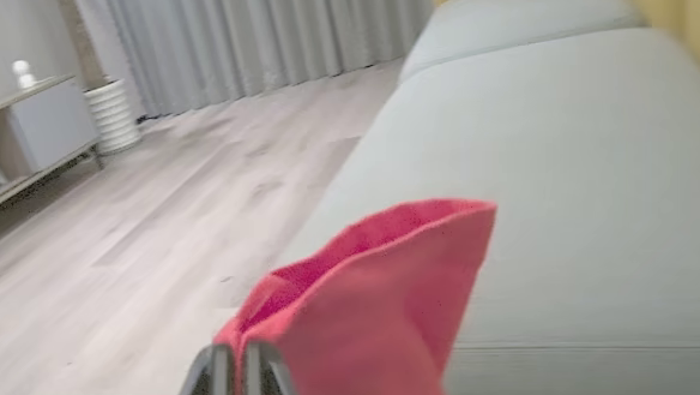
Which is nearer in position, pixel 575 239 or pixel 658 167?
pixel 575 239

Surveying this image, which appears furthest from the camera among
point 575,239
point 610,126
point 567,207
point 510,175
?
point 610,126

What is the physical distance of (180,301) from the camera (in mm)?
1436

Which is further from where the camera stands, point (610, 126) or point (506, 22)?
point (506, 22)

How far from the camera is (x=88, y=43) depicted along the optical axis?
10.592 feet

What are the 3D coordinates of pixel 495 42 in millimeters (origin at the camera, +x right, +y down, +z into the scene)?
(324, -346, 1543)

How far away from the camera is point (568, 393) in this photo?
0.489 m

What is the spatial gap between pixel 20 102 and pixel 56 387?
1790mm

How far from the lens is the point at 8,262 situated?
2026mm

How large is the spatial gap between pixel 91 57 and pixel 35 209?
1.038 metres

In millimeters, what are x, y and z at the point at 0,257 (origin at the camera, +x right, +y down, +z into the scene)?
(-1351, 209, 2099)

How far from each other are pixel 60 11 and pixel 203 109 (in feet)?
3.331

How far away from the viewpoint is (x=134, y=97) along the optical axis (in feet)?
13.107

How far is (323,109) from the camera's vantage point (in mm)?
2990

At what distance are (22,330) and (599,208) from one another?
145.7 centimetres

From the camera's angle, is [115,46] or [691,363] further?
[115,46]

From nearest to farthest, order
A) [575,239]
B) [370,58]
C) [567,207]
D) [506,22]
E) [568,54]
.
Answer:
[575,239], [567,207], [568,54], [506,22], [370,58]

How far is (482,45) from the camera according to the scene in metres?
1.556

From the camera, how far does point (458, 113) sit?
41.37 inches

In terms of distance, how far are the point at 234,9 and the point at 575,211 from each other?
3386mm

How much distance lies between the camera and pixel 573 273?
1.809 ft

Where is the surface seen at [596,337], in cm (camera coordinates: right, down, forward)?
(19.2, 11.2, 49.5)

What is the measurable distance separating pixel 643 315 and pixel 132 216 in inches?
77.80
